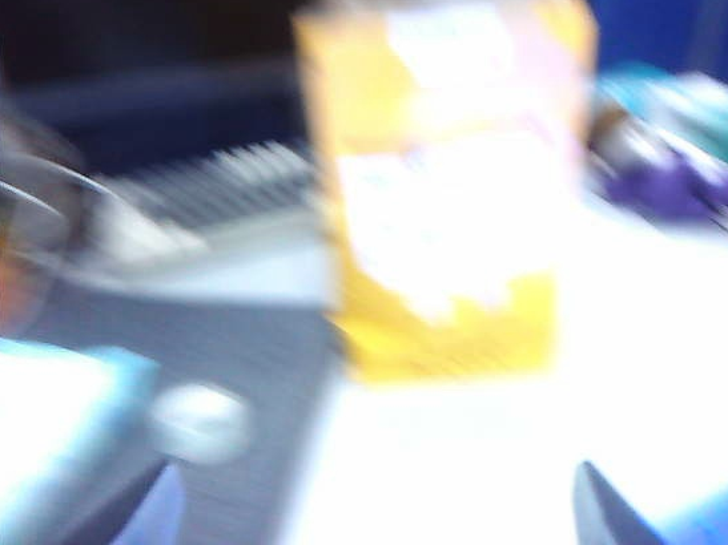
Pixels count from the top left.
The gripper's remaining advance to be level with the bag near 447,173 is 25.3 cm.
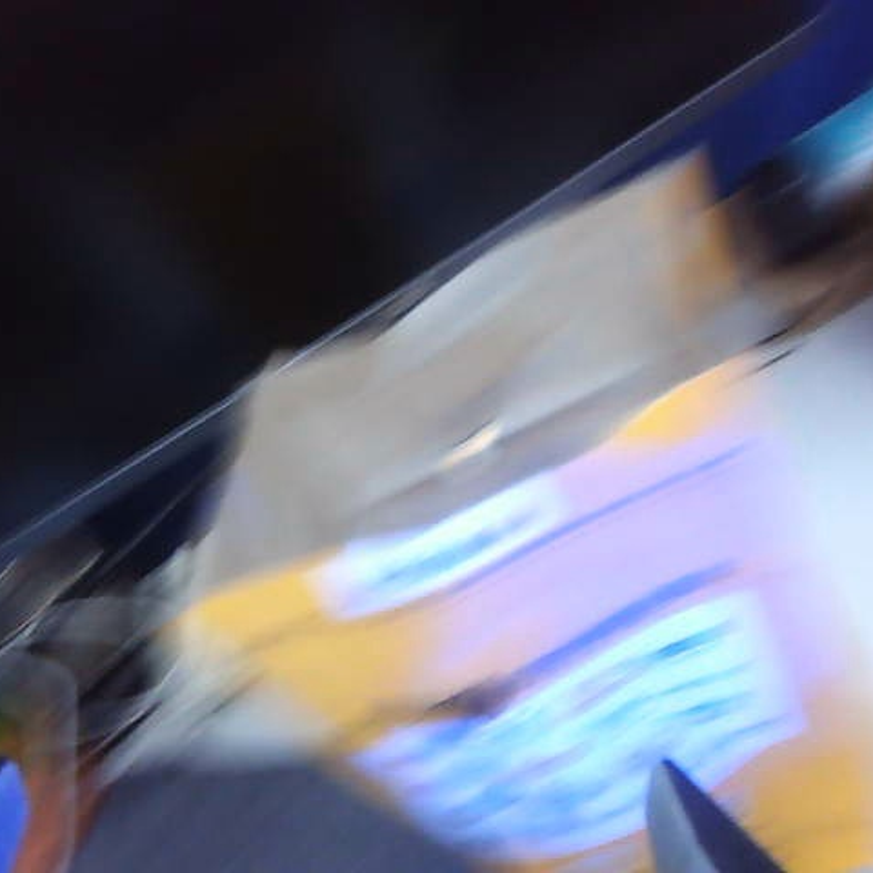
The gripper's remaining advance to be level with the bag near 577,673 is 10.7 cm.
